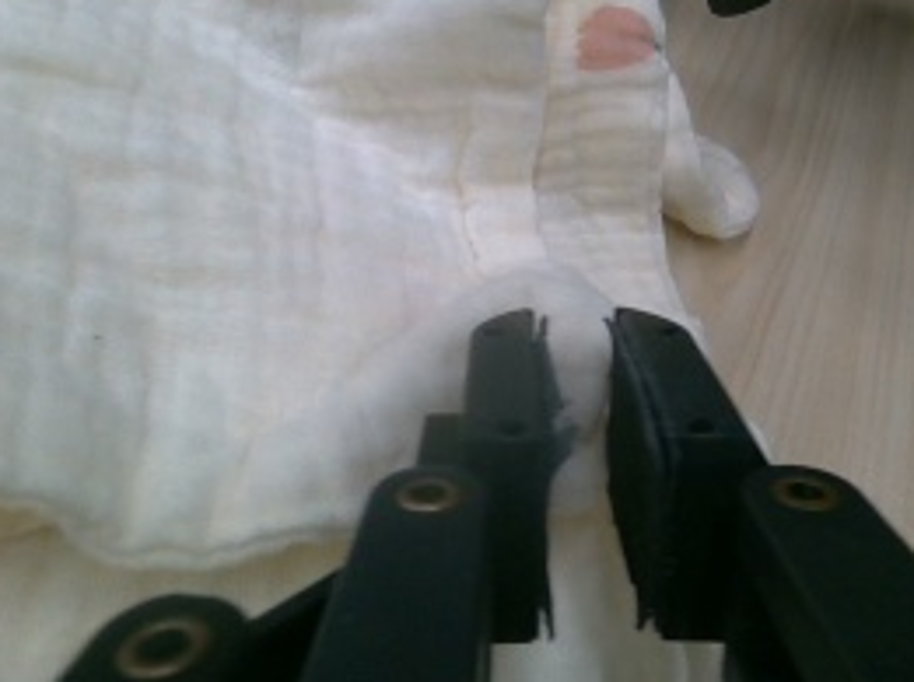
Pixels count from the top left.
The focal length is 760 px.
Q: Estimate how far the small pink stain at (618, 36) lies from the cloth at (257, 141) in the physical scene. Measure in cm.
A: 7.4
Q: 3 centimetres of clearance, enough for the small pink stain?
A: Yes.
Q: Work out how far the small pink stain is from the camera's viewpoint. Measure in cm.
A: 14.9
